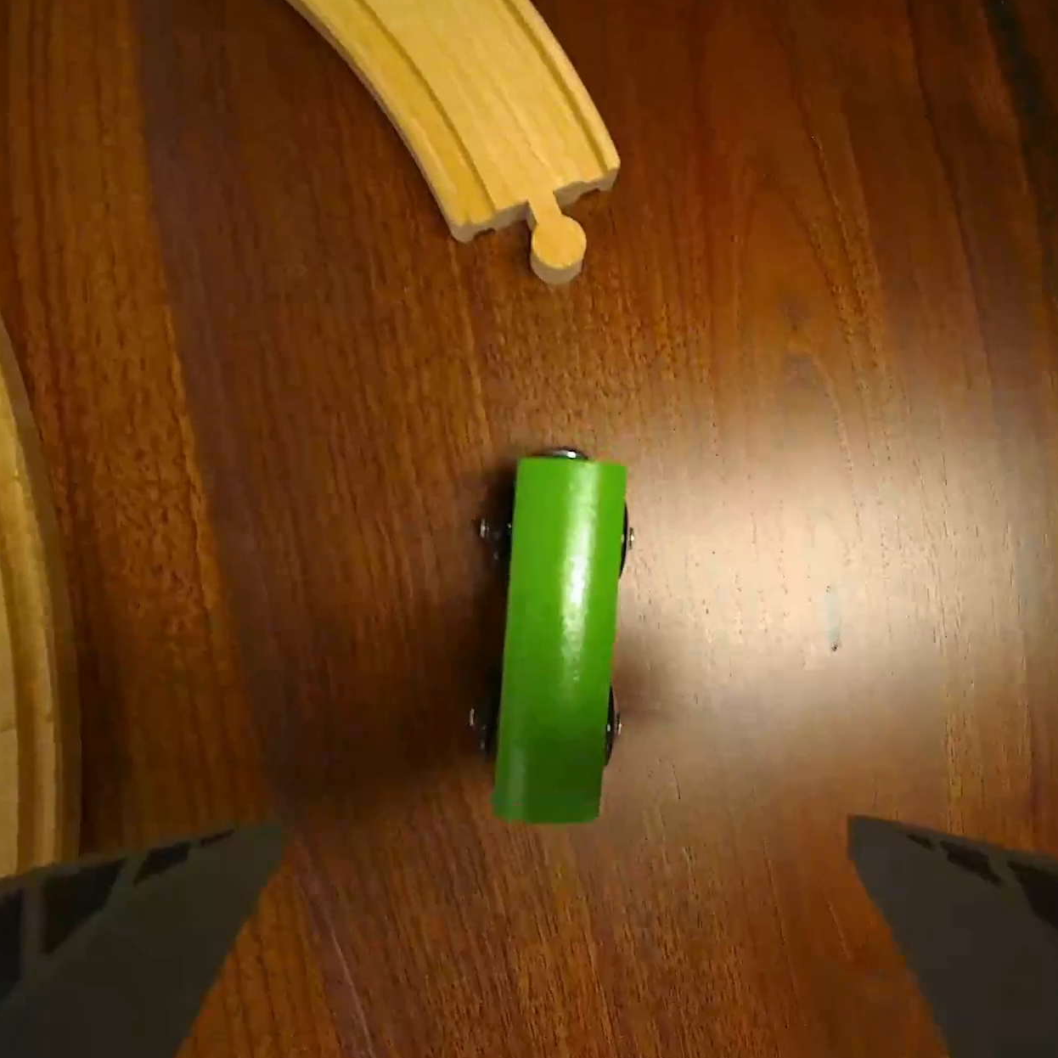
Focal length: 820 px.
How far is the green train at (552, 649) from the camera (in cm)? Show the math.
True span ≈ 7.4 cm
Edge pixels: (547, 823), (558, 450)
Apparent span = √((558 - 547)² + (823 - 450)²) = 373 px
Depth = focal length · true span / apparent span = 820 · 7.4 / 373 = 16.3 cm
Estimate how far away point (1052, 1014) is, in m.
0.07
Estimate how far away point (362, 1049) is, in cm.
20.1
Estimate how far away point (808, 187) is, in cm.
19.0
